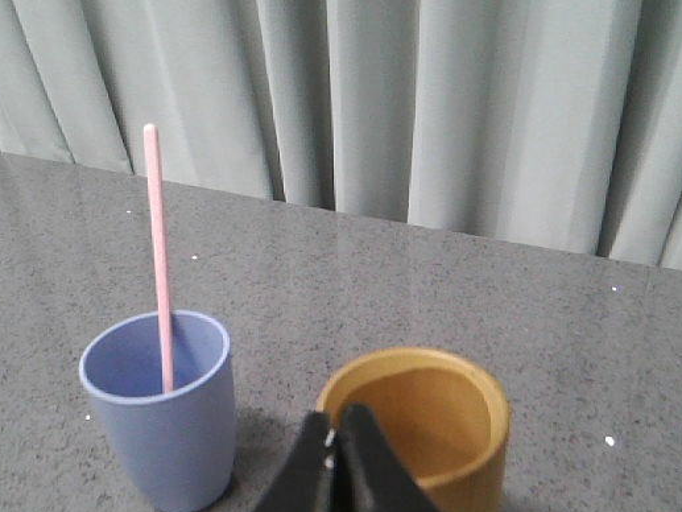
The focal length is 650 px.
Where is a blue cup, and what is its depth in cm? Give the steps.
Location: (172, 440)
Edge pixels: (99, 418), (234, 408)
Span in the image = √((234 − 99)² + (418 − 408)²) = 135 px
Real span ≈ 6.9 cm
Distance = focal length × real span / span in the image = 650 × 6.9 / 135 = 33.2 cm
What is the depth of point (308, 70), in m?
0.673
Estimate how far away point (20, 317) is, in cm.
56.8
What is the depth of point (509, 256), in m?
0.616
